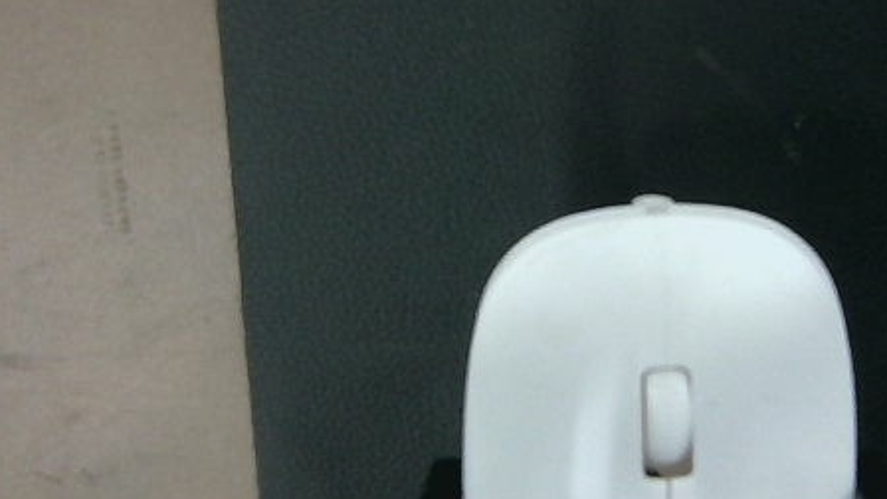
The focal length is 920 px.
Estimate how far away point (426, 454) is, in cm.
18.0
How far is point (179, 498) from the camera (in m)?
0.182
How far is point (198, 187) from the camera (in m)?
0.165
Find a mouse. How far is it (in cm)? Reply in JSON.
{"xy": [662, 418], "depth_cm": 13.2}
